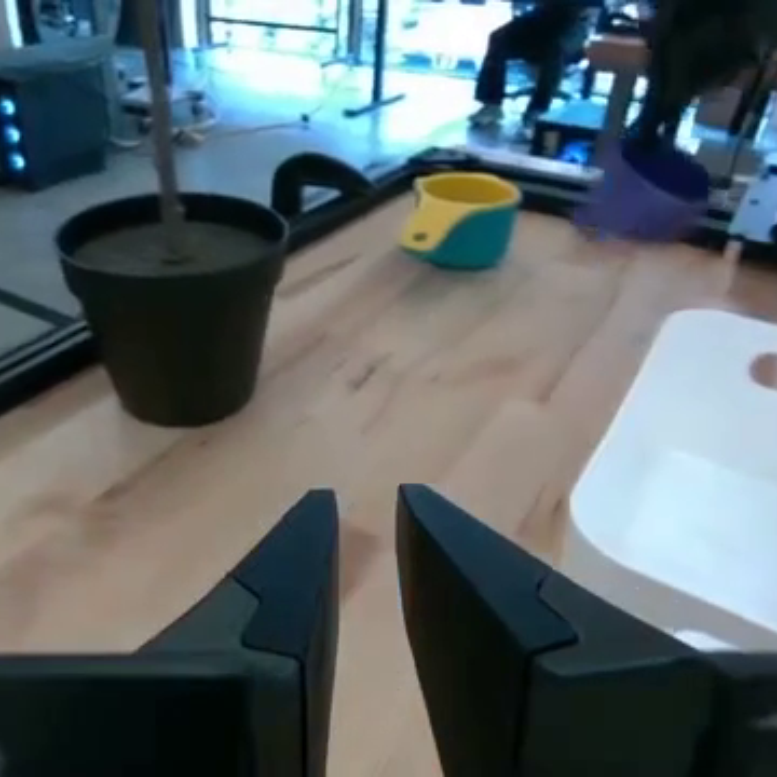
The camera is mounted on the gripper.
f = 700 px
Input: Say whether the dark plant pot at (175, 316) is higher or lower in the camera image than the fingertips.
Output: higher
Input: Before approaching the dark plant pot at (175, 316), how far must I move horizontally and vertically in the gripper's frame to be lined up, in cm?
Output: 7.1 cm to the left, 2.4 cm down
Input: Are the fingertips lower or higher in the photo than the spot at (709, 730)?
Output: higher
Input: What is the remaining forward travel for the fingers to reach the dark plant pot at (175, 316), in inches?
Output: 9.3 in
